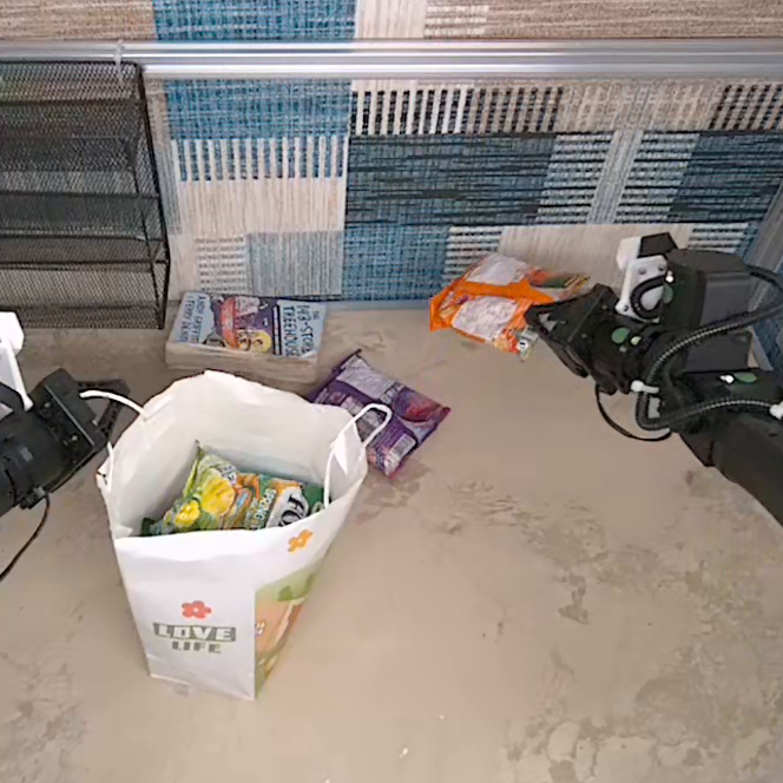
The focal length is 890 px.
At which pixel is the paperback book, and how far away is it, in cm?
(260, 326), 119.3 cm
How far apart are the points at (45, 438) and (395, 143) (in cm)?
63.2
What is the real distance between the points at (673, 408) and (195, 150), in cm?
65.1
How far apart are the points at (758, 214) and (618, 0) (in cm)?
40.4
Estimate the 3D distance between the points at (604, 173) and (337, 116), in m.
0.357
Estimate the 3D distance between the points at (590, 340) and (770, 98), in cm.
49.1
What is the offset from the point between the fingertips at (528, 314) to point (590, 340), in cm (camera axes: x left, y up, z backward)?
-3.0, -3.2, 9.4
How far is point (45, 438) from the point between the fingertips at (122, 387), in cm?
11.4
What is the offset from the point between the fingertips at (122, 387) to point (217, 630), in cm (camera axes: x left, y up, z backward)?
-7.9, -21.6, -3.2
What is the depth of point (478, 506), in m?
1.043
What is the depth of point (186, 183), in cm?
113.2
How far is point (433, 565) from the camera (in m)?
0.991
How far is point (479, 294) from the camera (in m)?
0.965
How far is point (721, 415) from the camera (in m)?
0.654
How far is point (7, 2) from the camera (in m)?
0.933
